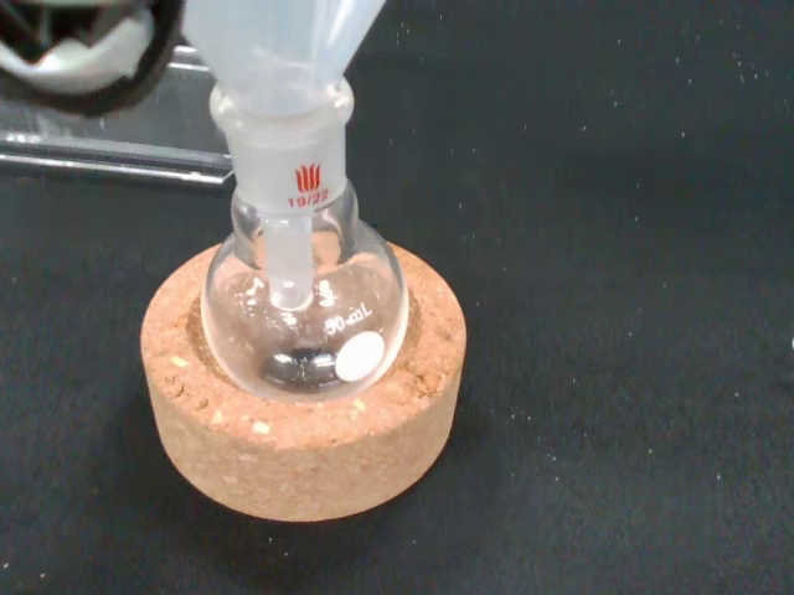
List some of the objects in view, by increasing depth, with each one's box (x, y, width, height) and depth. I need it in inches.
translucent plastic funnel: [184, 0, 201, 115]; 5.1 in
cork ring stand: [141, 247, 325, 275]; 6.3 in
round-bottom glass flask: [201, 182, 207, 217]; 6.6 in
clear glass tray: [0, 46, 232, 140]; 11.8 in

